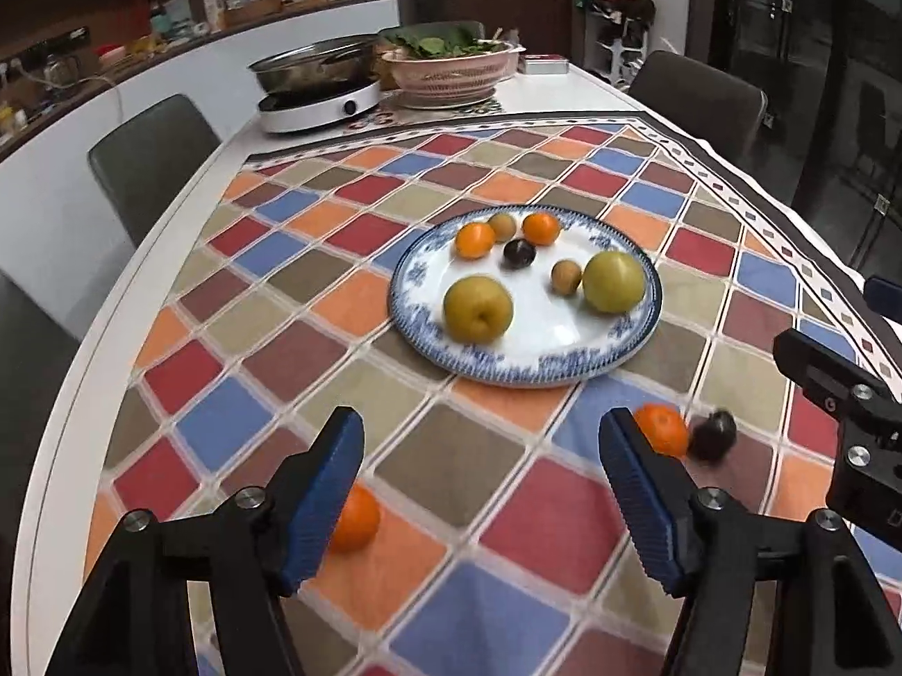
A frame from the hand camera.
- Measure the large yellow fruit near [476, 305] to the blue-and-white plate near [553, 342], straight line.
- 6.4 centimetres.
- Check whether the width of the large yellow fruit near [476, 305] is under 6.5 centimetres. True or false?
- True.
- In this picture, how far from the camera is the orange near [661, 423]?
- 21.4 centimetres.
- How much distance separates the camera from the blue-and-white plate near [553, 342]?
- 29.8 centimetres.
